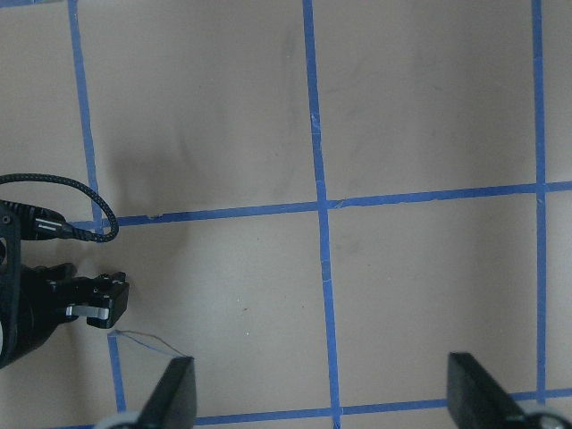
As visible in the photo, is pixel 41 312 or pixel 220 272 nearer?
pixel 41 312

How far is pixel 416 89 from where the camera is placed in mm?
437

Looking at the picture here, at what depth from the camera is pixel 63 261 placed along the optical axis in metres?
0.46

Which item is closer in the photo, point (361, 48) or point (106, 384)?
point (361, 48)

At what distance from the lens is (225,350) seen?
1.543ft

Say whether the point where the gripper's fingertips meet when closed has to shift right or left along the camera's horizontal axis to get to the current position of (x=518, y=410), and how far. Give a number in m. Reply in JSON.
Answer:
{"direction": "right", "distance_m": 0.051}

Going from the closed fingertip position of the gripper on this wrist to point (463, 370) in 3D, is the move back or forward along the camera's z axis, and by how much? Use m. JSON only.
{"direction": "back", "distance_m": 0.027}

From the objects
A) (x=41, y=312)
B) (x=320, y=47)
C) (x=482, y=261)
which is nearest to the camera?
(x=41, y=312)

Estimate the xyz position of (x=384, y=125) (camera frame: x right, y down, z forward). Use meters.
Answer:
(0.100, -0.092, 0.441)

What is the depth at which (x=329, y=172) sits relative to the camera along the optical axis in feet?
1.47

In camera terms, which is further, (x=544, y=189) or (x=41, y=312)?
(x=544, y=189)

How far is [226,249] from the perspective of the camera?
17.97 inches

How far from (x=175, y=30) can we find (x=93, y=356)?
1.216 ft

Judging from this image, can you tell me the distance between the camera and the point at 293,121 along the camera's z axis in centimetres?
44.0

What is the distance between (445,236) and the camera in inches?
17.93

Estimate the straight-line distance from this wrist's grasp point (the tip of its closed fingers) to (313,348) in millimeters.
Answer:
325

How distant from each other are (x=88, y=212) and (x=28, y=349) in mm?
170

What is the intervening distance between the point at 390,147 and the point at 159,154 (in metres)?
0.25

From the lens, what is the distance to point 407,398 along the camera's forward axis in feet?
1.57

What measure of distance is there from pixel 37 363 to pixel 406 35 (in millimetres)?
546

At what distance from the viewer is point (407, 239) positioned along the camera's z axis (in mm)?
456

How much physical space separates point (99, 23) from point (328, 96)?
0.25 m

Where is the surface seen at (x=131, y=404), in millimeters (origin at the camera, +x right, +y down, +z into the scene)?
(-185, 223, 477)

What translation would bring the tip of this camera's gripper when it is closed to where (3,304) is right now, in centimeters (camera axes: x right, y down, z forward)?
(-21.5, 0.6, 13.2)

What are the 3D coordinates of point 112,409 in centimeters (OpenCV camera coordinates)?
(-20.8, 23.0, 47.8)

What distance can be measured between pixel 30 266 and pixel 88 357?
12.1 cm

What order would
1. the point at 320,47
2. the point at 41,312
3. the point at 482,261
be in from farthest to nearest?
the point at 482,261
the point at 320,47
the point at 41,312
